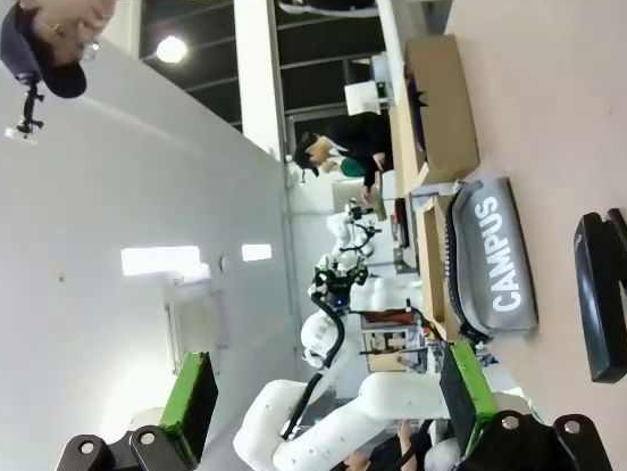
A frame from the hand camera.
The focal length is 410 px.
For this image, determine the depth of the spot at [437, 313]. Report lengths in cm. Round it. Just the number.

81

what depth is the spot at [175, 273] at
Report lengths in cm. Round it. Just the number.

305

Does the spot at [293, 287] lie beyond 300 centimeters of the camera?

yes

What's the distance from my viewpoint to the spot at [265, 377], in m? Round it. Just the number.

4.45

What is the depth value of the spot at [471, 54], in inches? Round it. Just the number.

22

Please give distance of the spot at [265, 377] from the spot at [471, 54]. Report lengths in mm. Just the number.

4391

